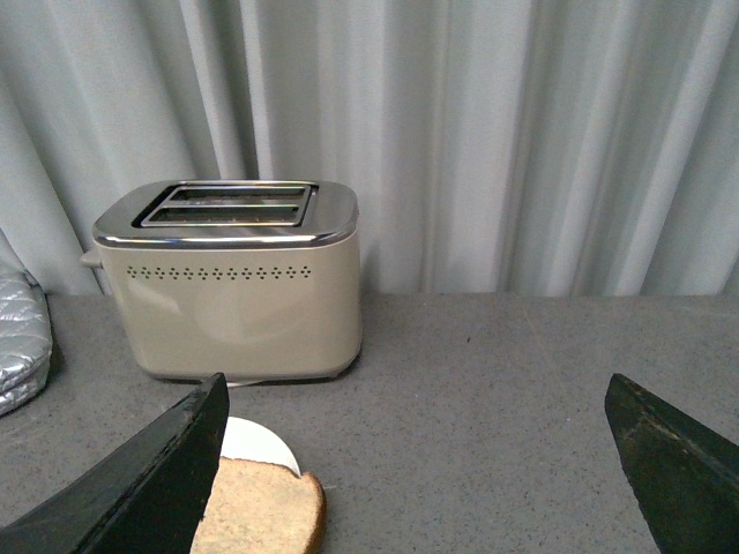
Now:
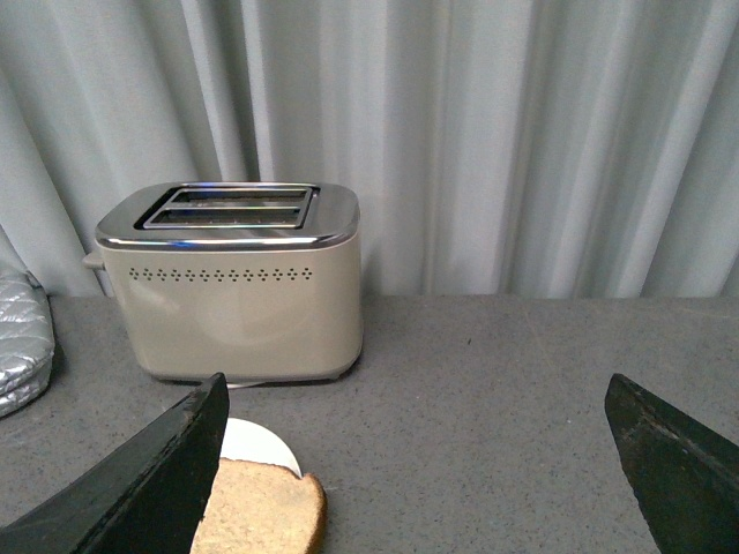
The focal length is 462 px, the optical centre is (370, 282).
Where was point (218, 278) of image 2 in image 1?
[217, 277]
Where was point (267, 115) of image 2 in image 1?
[265, 113]
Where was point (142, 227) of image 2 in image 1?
[140, 226]
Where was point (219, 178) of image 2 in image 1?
[218, 176]
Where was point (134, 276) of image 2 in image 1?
[132, 274]
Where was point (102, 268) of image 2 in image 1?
[99, 266]
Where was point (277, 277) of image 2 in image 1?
[276, 275]
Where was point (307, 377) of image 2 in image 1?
[306, 376]
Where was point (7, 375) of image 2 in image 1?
[5, 374]
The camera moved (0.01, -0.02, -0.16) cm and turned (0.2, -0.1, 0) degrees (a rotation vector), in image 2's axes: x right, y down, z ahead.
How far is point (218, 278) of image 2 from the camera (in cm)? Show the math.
Same point in image 1: (217, 277)
Lens distortion: small
Without the rotation = (217, 277) rotated by (-0.2, 0.1, 0) degrees = (218, 279)
Disparity in y = 279 - 278 = 1 px, too small to triangulate
Depth by eye ≈ 42.4 cm
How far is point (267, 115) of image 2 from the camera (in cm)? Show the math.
Same point in image 1: (265, 113)
Lens distortion: small
Without the rotation = (265, 113) rotated by (-0.2, 0.1, 0) degrees = (266, 115)
Disparity in x = 266 - 267 = -1 px, too small to triangulate
Depth by eye ≈ 55.7 cm
